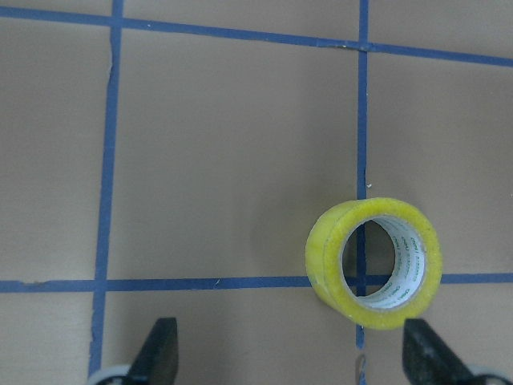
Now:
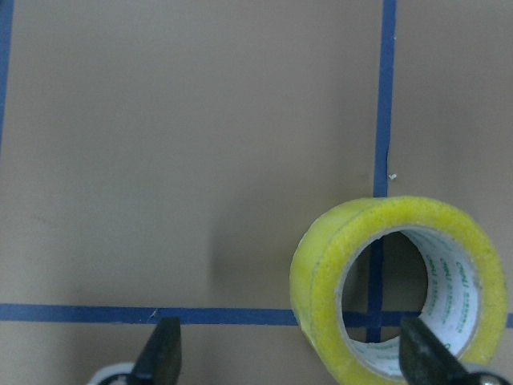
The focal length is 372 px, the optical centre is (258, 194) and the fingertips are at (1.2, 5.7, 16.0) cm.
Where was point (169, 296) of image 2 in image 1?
[227, 270]
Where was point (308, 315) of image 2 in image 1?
[322, 273]
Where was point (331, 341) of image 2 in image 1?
[338, 288]
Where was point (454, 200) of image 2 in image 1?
[407, 198]
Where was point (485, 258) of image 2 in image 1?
[427, 233]
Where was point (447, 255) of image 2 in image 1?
[405, 234]
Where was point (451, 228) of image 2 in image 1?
[406, 216]
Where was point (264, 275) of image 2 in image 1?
[288, 254]
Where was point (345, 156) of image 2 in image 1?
[337, 173]
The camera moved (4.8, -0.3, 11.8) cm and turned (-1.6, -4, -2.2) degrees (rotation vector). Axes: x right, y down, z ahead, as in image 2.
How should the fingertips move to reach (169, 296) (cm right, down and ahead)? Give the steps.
In image 1: (227, 270)
Lens distortion: small
Corrected for the turn = (227, 270) rotated by (1.6, 4, 2.2) degrees = (250, 258)
Shift in x = 250 - 169 = 81 px
Pixels from centre = 250 - 258 = -8 px
Depth = (focal length · move right - pixels from centre · move ahead) / shift = (372 · 4.8 - (-8) · 11.8) / 81 = (1785.6 - (-94.4)) / 81 = 1880 / 81 = 23.2 cm
Right of the camera = (x - centre x) · depth / focal length = (169 - 258) · 23.2 / 372 = -5.6 cm
Down from the camera = (y - centre y) · depth / focal length = (296 - 194) · 23.2 / 372 = 6.4 cm
From the fingertips = (right, down, depth) - fingertips = (-5.6, 6.4, 23.2) - (1.2, 5.7, 16.0) = (-6.8, 0.7, 7.2) cm
If I closed now, would that point be between the fingertips? no
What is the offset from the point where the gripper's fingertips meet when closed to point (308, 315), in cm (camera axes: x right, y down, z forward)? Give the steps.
In image 1: (322, 273)
Lens distortion: small
Corrected for the turn = (322, 273) rotated by (1.6, 4, 2.2) degrees = (346, 266)
Shift in y = 266 - 315 = -49 px
Pixels from centre = 266 - 194 = 72 px
Depth = (focal length · move down - pixels from centre · move ahead) / shift = (372 · (-0.3) - 72 · 11.8) / (-49) = (-111.6 - 849.6) / (-49) = -961.2 / (-49) = 19.6 cm
Right of the camera = (x - centre x) · depth / focal length = (308 - 258) · 19.6 / 372 = 2.6 cm
Down from the camera = (y - centre y) · depth / focal length = (315 - 194) · 19.6 / 372 = 6.4 cm
From the fingertips = (right, down, depth) - fingertips = (2.6, 6.4, 19.6) - (1.2, 5.7, 16.0) = (1.4, 0.7, 3.6) cm
If I closed now, would that point be between the fingertips? no
